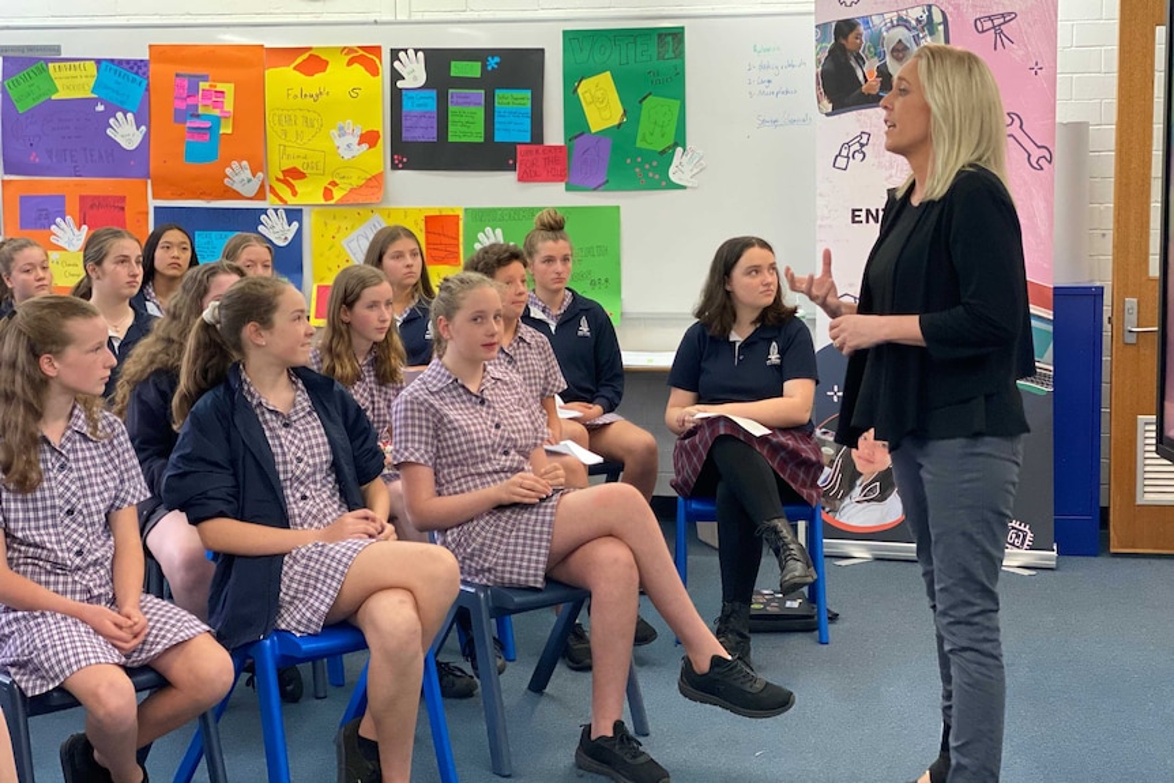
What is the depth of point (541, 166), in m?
4.992
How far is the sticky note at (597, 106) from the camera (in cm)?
493.4
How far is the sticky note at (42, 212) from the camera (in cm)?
524.2
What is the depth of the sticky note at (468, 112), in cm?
501.2
